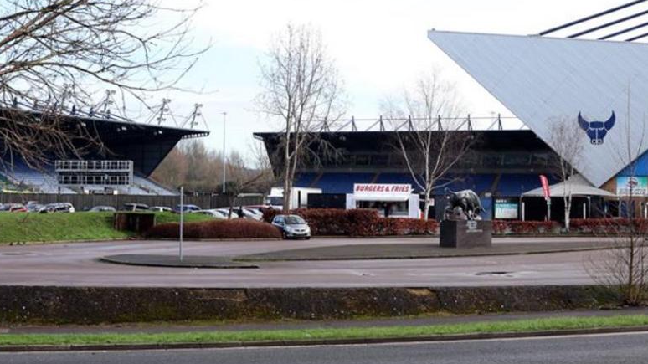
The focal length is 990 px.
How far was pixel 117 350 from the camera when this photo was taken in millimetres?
16240

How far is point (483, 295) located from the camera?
22.6 meters

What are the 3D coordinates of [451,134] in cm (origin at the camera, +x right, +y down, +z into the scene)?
(885, -334, 7013)

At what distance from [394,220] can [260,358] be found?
3806cm

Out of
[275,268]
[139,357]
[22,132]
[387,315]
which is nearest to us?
[22,132]

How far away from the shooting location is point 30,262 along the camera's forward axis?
3275 centimetres

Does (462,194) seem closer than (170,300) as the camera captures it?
No

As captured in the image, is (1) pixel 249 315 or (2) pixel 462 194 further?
(2) pixel 462 194

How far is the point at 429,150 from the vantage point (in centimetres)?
7030

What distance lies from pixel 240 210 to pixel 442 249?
26.2 m

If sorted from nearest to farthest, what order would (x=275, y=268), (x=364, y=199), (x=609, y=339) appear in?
(x=609, y=339) → (x=275, y=268) → (x=364, y=199)

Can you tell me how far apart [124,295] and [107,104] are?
12.7 metres

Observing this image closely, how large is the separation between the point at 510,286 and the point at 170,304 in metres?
7.93

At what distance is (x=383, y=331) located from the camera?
59.8ft

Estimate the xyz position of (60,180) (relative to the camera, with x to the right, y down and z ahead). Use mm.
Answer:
(-5736, -30, 21305)

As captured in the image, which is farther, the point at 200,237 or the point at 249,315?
the point at 200,237

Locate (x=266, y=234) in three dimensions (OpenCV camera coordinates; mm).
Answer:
(-2889, 2641, 49883)

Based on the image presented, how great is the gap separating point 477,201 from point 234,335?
93.4 ft

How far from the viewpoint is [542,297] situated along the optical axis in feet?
75.5

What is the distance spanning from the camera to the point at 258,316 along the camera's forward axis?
67.7 ft

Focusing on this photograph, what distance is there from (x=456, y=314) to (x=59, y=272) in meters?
12.3

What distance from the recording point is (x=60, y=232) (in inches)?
1924

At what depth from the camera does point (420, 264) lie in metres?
34.2
